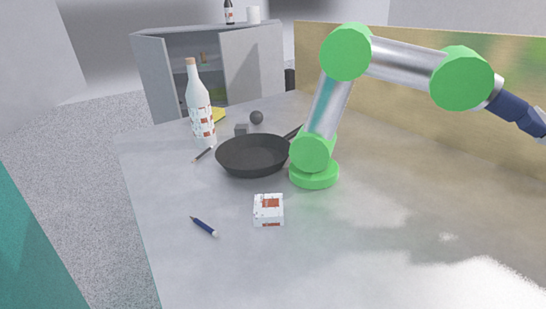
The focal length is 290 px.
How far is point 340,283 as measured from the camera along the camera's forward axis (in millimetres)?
528

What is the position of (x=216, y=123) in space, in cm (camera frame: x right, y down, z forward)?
(-23.5, -12.8, 121.9)

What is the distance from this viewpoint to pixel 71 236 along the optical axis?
1.92m

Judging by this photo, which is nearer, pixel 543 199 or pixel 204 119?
pixel 543 199

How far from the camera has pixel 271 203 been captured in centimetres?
69.5

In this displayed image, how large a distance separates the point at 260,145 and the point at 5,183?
886 millimetres

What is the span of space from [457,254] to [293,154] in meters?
0.41

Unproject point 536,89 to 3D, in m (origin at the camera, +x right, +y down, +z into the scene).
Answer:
(0.632, -0.155, 0.700)

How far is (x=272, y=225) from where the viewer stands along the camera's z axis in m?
0.67

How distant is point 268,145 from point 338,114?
13.80 inches

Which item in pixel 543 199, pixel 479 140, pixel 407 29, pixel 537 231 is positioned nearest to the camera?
pixel 537 231

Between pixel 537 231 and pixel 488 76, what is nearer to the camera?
pixel 488 76

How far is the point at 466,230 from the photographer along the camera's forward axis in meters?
0.62

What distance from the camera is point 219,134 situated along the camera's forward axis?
3.681 feet

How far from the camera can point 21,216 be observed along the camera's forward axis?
3.401 ft

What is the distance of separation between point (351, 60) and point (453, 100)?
0.21 meters

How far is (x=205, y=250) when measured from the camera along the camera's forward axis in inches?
24.30
